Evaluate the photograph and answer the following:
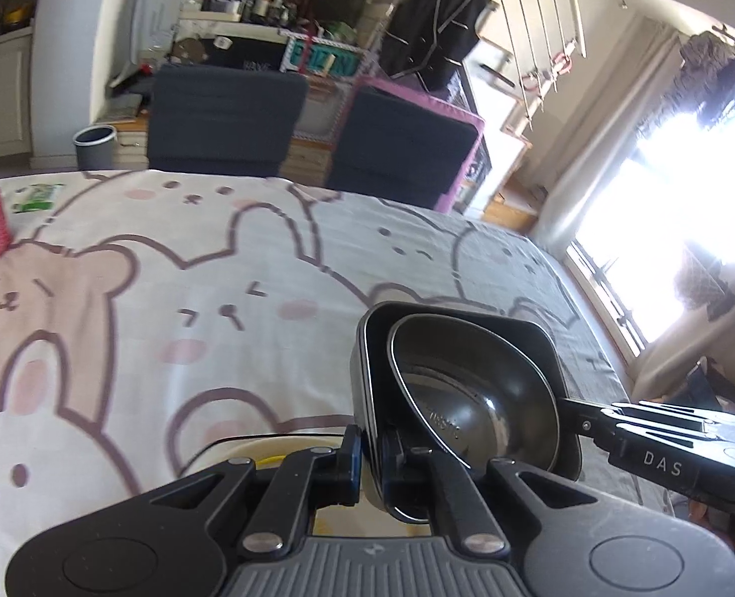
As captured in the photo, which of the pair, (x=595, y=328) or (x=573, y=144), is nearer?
(x=595, y=328)

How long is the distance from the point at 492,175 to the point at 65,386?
8.547ft

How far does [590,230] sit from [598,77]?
4.434ft

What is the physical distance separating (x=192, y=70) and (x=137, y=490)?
86.7 cm

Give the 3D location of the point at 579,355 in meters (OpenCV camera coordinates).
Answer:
(0.367, 0.090, 0.570)

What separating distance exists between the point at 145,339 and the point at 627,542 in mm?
391

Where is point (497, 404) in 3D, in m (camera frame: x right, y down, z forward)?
(0.074, 0.059, 0.197)

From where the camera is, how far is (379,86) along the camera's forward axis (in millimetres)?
1648

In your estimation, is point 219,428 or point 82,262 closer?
point 219,428

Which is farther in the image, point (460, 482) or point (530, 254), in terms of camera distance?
point (530, 254)

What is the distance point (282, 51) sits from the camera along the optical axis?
1607 millimetres

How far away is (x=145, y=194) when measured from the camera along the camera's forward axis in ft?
1.563

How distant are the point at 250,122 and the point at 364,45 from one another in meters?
1.246

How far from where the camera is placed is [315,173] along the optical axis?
2.140 meters

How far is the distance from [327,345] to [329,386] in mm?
52

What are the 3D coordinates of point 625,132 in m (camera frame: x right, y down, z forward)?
(1.877, -1.307, 2.104)

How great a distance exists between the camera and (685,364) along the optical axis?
1591 millimetres

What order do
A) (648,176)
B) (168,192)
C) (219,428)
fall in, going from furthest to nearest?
(648,176) > (168,192) > (219,428)

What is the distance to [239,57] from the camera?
1.594 meters

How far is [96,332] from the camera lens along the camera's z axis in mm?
309

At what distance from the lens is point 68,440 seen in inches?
9.00

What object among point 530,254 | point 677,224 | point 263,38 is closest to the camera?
point 530,254

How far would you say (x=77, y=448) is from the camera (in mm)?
229
